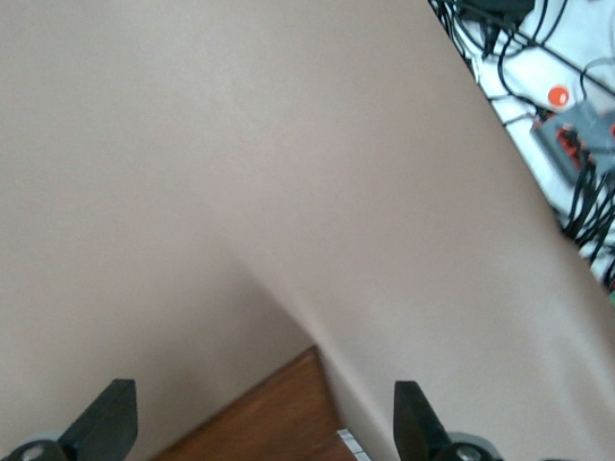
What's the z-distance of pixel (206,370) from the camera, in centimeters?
55.5 centimeters
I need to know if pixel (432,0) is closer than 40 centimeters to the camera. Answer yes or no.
No
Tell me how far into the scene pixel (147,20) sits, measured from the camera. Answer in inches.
20.6 inches
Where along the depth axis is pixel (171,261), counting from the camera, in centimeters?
54.4 centimeters
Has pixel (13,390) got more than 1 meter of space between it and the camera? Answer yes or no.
No
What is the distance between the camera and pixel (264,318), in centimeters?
55.8 centimeters
